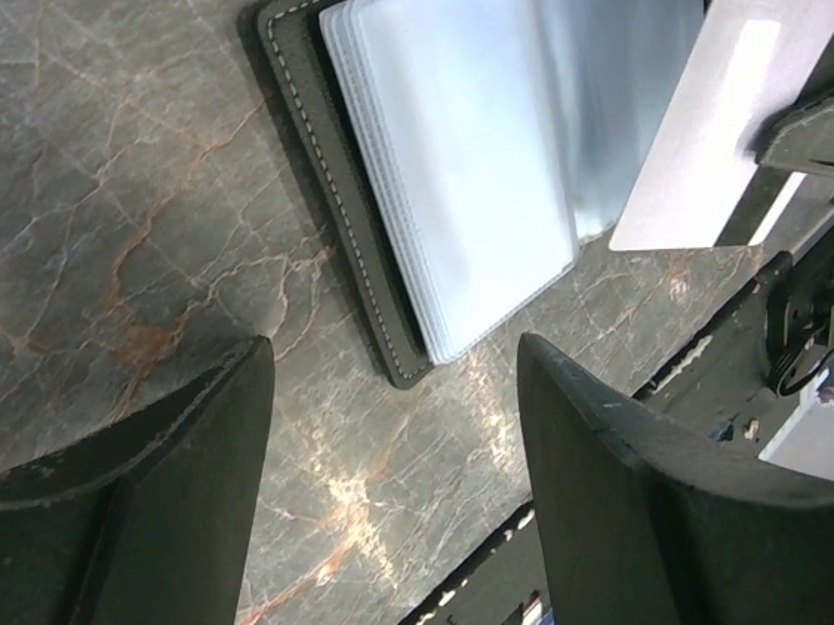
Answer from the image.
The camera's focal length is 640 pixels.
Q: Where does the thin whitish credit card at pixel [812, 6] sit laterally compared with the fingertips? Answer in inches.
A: 3.8 in right
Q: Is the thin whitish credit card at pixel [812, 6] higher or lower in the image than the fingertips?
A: higher
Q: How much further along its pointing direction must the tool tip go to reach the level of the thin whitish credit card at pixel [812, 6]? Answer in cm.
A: about 5.8 cm
